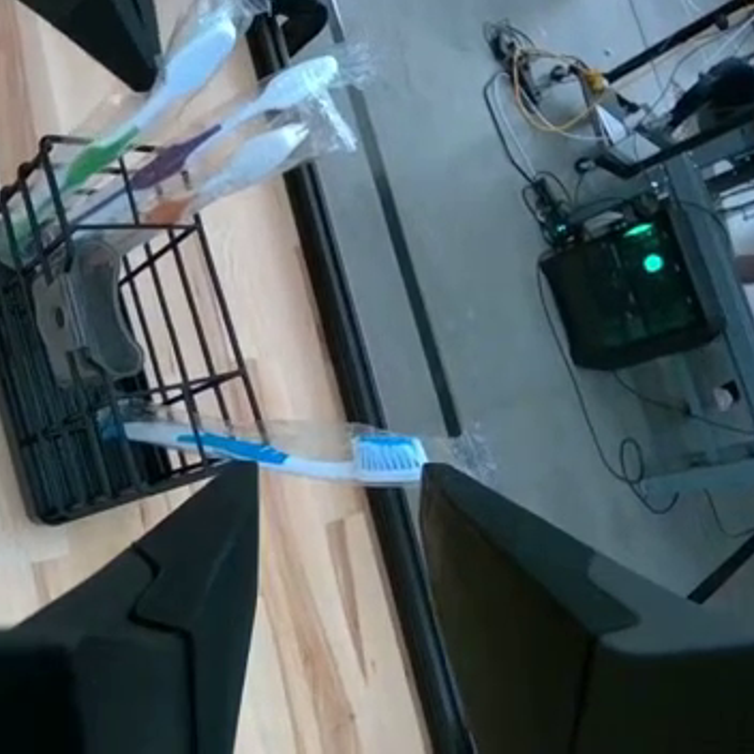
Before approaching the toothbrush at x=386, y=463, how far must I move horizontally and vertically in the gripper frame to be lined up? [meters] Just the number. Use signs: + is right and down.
(0.030, 0.065)
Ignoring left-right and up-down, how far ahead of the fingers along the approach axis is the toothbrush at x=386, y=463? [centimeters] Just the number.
13.1
